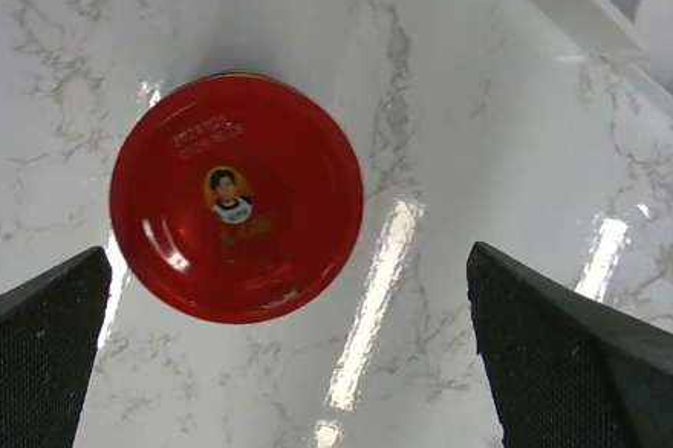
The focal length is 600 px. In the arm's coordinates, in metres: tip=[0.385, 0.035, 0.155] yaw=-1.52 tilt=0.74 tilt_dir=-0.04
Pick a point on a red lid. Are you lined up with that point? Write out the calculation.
Red lid: at (236, 194)
Spot straight below the gripper: (283, 250)
Offset right in the picture ≈ -0.011 m
Offset up in the picture ≈ 0.016 m
Picture right, in the arm's axes = (cos(yaw), sin(yaw)) = (cos(-1.52), sin(-1.52)) = (0.051, -0.999)
Picture up, in the arm's axes = (-sin(yaw), cos(yaw)) = (0.999, 0.051)
Move = offset right · picture right + offset up · picture up = -0.011 · (0.051, -0.999) + 0.016 · (0.999, 0.051) = (0.015, 0.012) m
New position = tip + move = (0.385, 0.035) + (0.015, 0.012) = (0.400, 0.047) m
Distance to move = √(0.015² + 0.012²) = 0.019 m
Lined up (within 0.02 m)? 0.019 < 0.02, so yes
